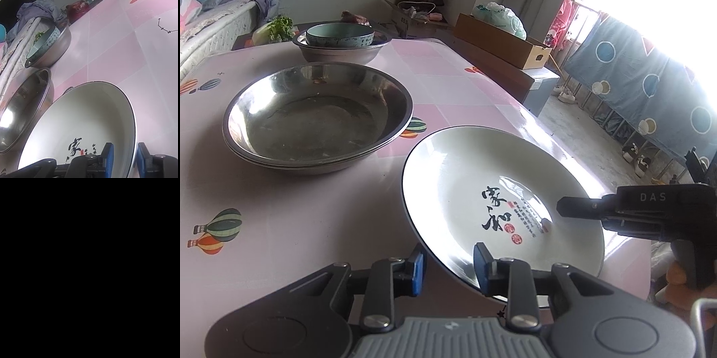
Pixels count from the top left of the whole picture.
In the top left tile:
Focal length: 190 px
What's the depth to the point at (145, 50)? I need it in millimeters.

252

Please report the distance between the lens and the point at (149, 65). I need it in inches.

9.0

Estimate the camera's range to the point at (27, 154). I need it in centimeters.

21.8

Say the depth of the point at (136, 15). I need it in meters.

0.339

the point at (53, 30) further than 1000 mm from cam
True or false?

False

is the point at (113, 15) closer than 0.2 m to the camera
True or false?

False

